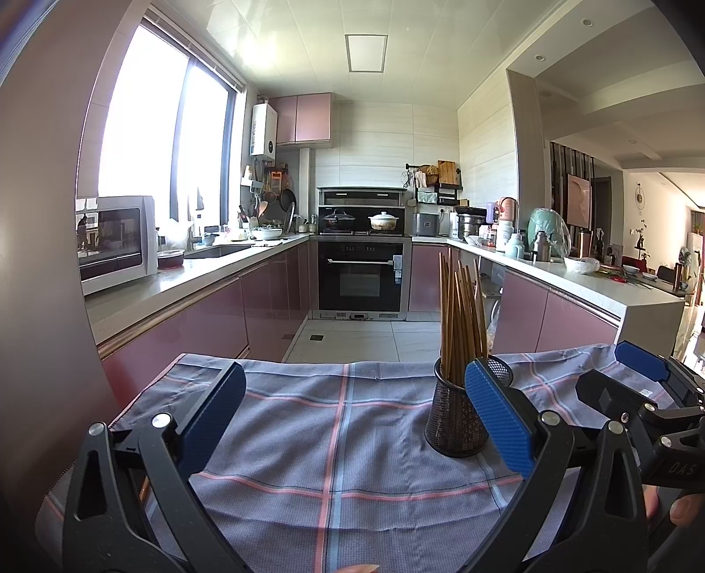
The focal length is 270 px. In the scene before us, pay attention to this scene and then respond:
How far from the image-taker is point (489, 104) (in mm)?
1741

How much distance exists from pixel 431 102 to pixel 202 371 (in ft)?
10.328

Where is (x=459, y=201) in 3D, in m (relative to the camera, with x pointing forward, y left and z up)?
(2.724, -1.144, 0.918)

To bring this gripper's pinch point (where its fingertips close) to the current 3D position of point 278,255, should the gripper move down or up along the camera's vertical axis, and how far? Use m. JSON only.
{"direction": "up", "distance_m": 0.209}

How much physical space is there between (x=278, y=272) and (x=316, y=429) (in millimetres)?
1380

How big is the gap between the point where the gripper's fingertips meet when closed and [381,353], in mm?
1900

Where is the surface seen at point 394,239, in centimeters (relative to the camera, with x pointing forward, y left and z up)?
(235.4, -34.9, 40.4)

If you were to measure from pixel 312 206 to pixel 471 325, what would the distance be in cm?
273.4

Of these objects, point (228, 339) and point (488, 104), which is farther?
point (488, 104)

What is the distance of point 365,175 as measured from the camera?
9.043ft

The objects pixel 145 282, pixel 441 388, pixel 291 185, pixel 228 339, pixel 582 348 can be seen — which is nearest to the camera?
pixel 441 388

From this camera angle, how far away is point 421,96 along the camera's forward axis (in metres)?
2.307

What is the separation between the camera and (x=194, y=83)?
127.8 centimetres

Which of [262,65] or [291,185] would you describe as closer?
[262,65]

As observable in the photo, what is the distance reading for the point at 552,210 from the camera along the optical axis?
1.397 metres

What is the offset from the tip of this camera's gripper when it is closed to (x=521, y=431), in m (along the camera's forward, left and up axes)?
(-0.068, -0.052, -0.010)

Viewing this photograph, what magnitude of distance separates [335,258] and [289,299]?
71.1 cm

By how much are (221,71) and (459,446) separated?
8.214 ft

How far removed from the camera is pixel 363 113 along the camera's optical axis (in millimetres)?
2577

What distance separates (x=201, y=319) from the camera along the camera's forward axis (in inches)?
28.77

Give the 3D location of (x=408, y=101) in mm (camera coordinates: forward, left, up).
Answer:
(2457, -593, 2022)

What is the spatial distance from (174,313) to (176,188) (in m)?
1.241

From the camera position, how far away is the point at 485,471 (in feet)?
0.712

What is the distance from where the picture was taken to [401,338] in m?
2.195

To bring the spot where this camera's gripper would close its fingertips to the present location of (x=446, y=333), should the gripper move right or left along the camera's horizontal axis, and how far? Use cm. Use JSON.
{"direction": "right", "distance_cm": 10.3}

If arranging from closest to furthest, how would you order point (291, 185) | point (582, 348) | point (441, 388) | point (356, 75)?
point (441, 388) < point (582, 348) < point (356, 75) < point (291, 185)

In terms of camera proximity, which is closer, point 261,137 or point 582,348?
point 582,348
